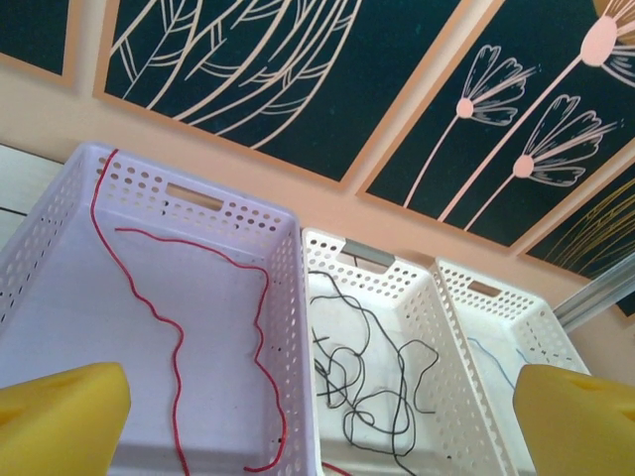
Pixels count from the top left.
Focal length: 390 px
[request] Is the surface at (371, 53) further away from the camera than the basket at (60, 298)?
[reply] yes
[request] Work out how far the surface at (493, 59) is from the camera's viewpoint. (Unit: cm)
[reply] 45.4
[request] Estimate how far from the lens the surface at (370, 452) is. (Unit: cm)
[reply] 41.0
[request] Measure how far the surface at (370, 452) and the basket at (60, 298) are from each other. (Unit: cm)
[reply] 34.5
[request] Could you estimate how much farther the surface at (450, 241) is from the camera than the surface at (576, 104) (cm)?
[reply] 15.7
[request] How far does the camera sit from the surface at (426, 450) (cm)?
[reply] 44.3
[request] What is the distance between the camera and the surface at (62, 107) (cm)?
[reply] 44.0
